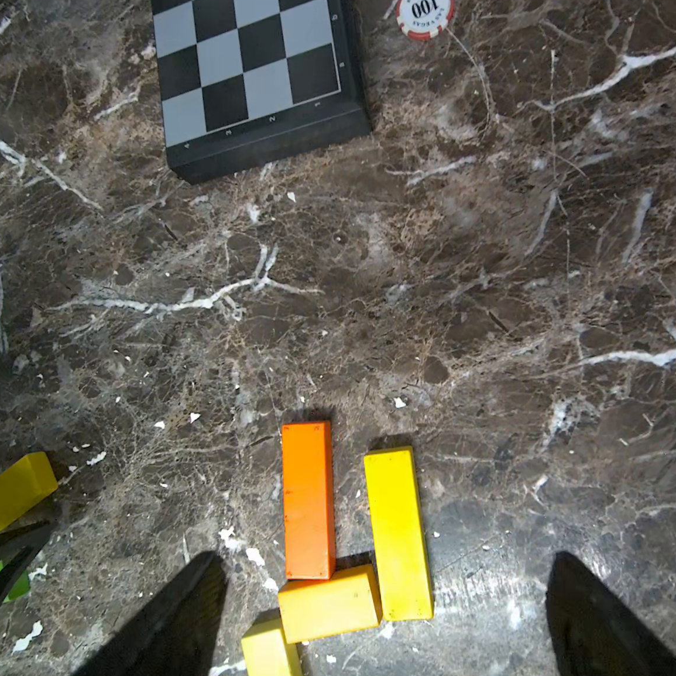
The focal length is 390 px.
<question>Lining up with the poker chip — what's the left/right and up/down move for the gripper, in mm? Reply in plain English.</question>
<answer>Jog 28 millimeters right and 159 millimeters up.</answer>
<question>From the fingertips, how far forward (along the gripper axis) is the poker chip, in mm? Reply in plain English.</question>
<answer>The poker chip is 283 millimeters ahead.</answer>
